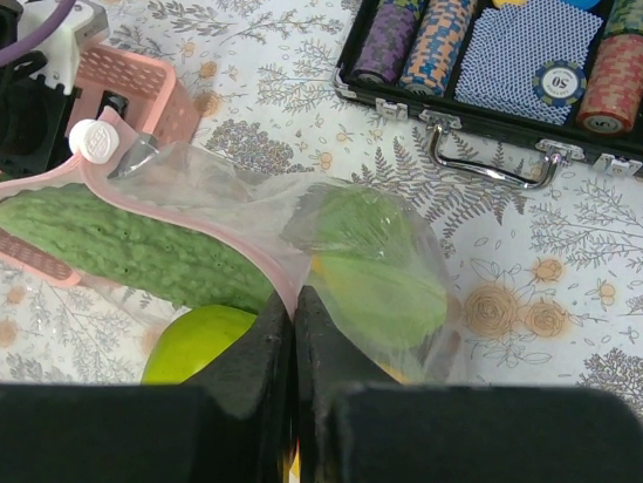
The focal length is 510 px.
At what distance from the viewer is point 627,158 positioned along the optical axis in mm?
385

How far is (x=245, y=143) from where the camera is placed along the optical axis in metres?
0.490

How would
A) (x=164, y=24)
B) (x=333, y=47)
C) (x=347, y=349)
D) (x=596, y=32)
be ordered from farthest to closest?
(x=164, y=24)
(x=333, y=47)
(x=596, y=32)
(x=347, y=349)

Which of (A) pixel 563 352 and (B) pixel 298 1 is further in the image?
(B) pixel 298 1

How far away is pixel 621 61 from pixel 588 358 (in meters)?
0.228

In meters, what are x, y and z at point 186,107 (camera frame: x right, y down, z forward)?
(-0.126, -0.125, 0.463)

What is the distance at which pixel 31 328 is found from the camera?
0.491 m

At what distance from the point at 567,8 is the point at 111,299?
1.584ft

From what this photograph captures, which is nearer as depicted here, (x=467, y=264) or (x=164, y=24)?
(x=467, y=264)

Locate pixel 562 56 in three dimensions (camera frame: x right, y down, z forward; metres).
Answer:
(0.198, -0.152, 0.423)

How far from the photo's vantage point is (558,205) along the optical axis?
424 mm

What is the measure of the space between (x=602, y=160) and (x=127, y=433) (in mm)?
434

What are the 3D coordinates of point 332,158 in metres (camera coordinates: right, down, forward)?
(0.009, -0.077, 0.470)

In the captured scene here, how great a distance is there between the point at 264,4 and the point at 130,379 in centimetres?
39.8

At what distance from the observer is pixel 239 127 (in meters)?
0.496

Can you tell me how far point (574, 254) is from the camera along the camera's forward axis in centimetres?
41.3

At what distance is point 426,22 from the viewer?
1.428ft

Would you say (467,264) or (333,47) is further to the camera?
(333,47)

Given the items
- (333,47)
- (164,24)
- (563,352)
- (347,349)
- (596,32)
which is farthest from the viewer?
(164,24)

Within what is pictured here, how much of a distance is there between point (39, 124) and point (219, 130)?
16.6 cm

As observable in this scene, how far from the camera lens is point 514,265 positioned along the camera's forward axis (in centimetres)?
42.0

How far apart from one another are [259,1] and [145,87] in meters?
0.154

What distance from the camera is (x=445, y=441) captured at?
0.032 metres
